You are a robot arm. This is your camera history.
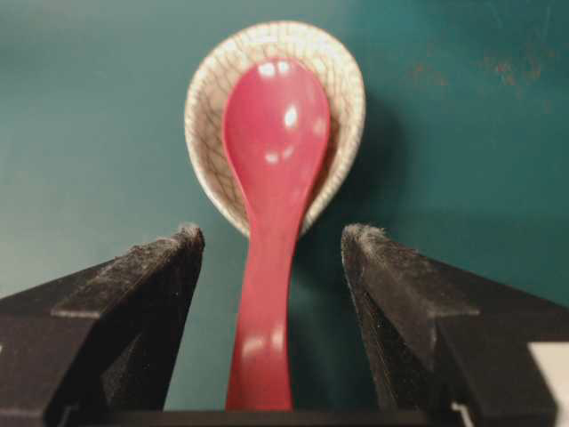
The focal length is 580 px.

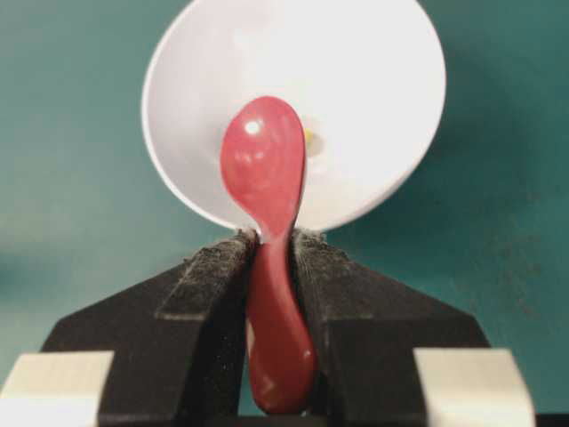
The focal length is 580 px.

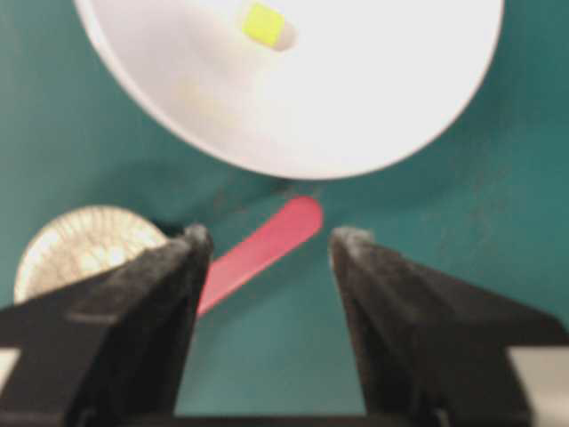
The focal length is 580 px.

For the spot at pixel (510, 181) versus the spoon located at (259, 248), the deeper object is the spot at pixel (510, 181).
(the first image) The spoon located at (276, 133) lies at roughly 20.6 centimetres from the camera.
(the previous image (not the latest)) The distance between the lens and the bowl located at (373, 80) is 32.6 centimetres.
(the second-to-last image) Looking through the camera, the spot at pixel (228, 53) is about 33.2 centimetres away.
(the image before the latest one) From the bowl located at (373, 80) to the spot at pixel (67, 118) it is 21.0 centimetres.
